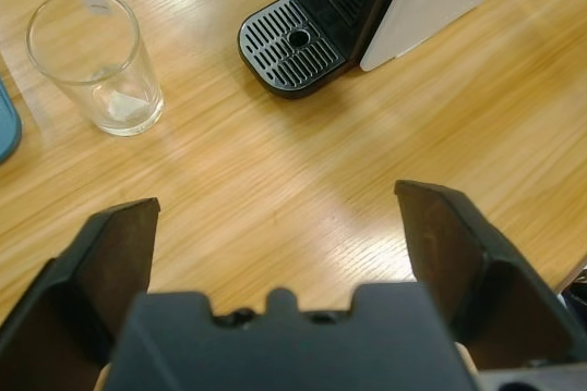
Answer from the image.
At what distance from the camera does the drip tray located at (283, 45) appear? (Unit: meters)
approximately 0.289 meters

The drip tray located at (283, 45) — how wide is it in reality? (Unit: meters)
approximately 0.086 meters

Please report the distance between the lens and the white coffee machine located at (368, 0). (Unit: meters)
approximately 0.233 meters

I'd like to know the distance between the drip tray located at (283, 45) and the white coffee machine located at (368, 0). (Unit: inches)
approximately 3.2 inches

